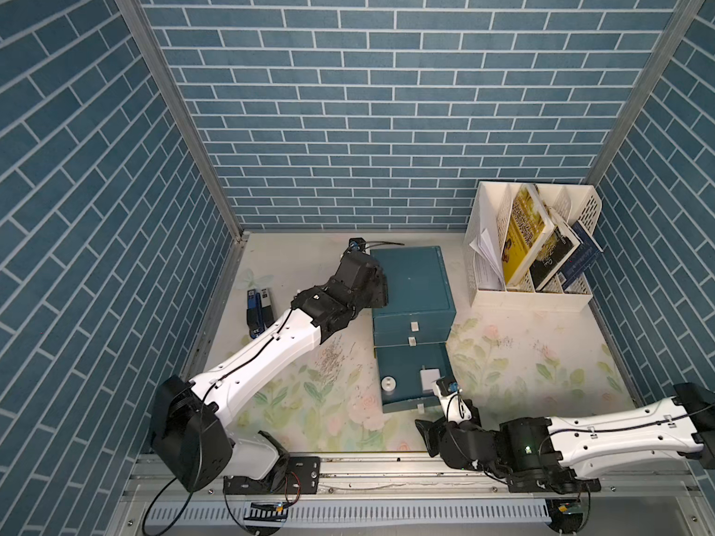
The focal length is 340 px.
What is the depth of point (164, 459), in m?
0.43
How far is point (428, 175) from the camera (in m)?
1.09
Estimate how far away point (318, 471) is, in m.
0.75
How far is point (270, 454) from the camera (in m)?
0.62
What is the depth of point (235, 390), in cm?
43.4
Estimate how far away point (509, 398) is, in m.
0.88
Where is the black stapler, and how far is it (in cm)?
(265, 292), 102.7 cm
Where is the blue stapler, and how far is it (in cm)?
(254, 300), 102.0 cm
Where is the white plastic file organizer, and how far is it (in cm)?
(528, 246), 94.4 cm
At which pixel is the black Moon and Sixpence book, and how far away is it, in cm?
(555, 251), 97.3 cm
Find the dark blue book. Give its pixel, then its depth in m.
(588, 249), 0.975 m
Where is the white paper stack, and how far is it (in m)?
(481, 243), 0.854 m
